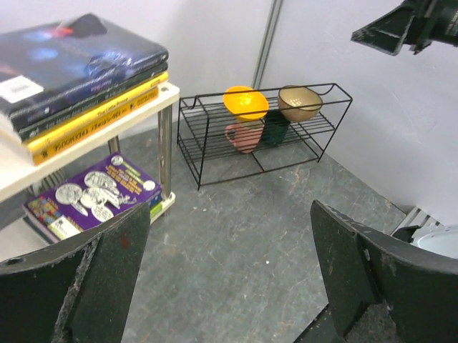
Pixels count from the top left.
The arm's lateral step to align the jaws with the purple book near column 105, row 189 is 238 millimeters to the left.
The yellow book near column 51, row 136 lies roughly 246 millimeters from the fingertips.
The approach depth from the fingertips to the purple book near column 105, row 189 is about 231 millimeters.
